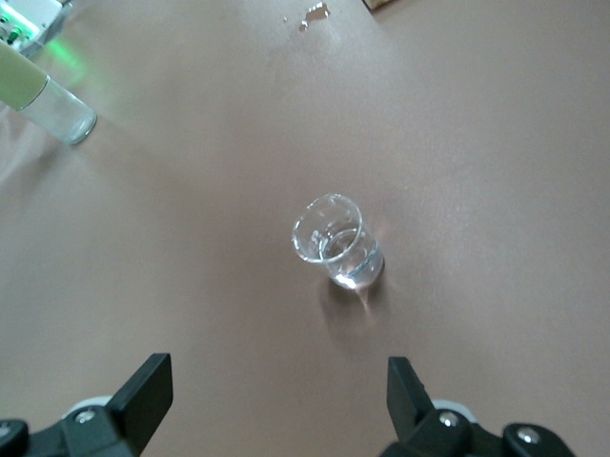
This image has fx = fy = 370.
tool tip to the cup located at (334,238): 12.3 centimeters
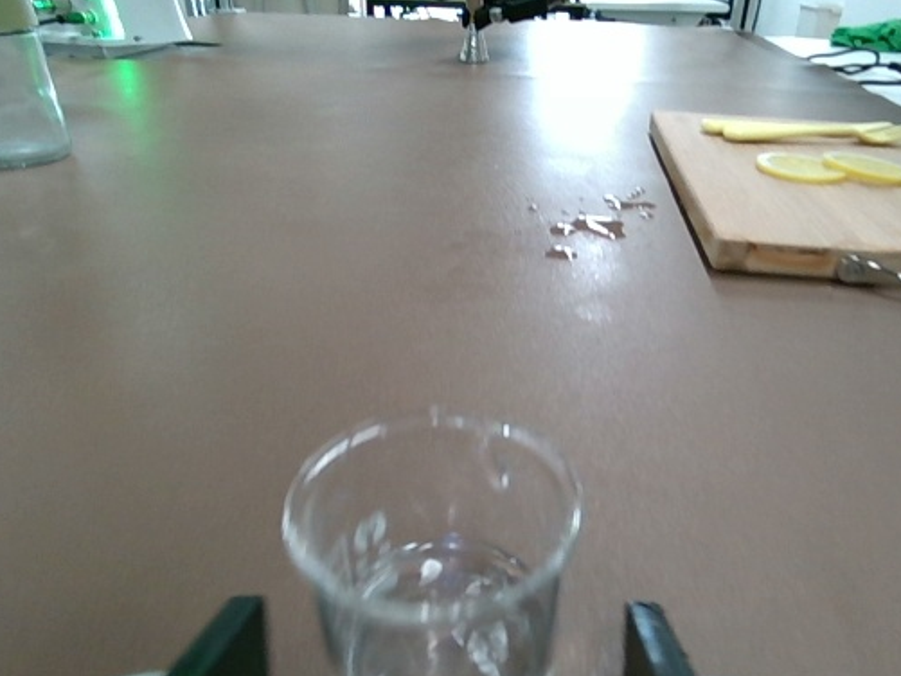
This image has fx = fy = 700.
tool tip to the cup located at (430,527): 2.8 centimeters
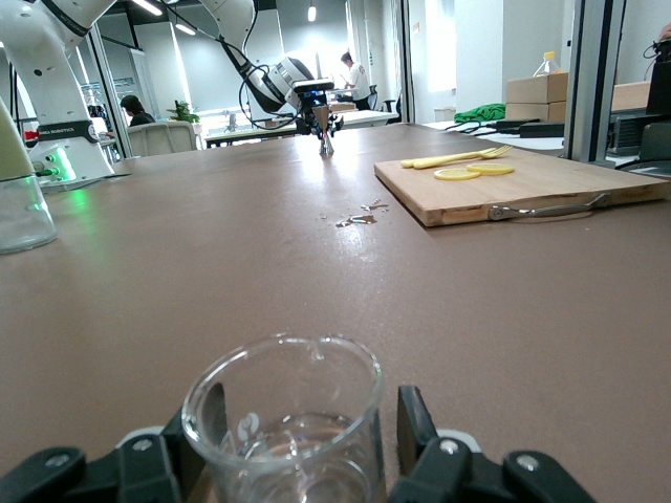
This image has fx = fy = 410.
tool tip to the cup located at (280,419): 2.4 centimeters
